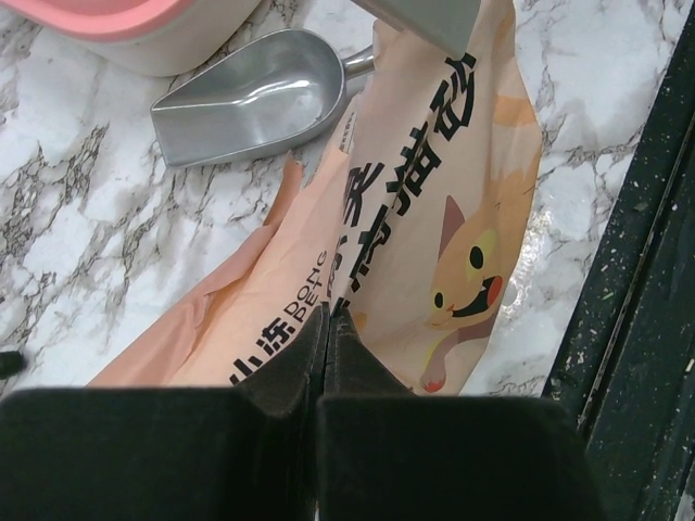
(1) Work out how far the spot at (300,73) is from the camera's viewpoint. A rough figure will do.
Solution: 0.32 m
(2) Work out how far the printed bag at (436,218) is from the camera's viewpoint. A rough figure will do.
Solution: 0.16 m
(3) Work out how far the metal scoop at (250,109) is from the camera's viewpoint. A rough figure will do.
Solution: 0.32 m
(4) Work out how far the spot at (263,314) is from the camera's viewpoint. A rough figure will do.
Solution: 0.18 m
(5) Work out how far the spot at (609,453) is from the camera's viewpoint. A rough figure will do.
Solution: 0.27 m
